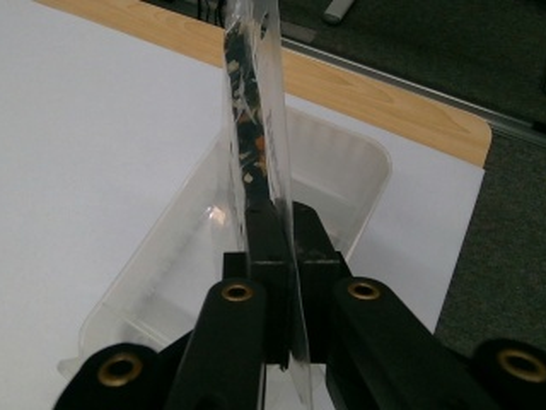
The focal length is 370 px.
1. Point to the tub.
x=191, y=263
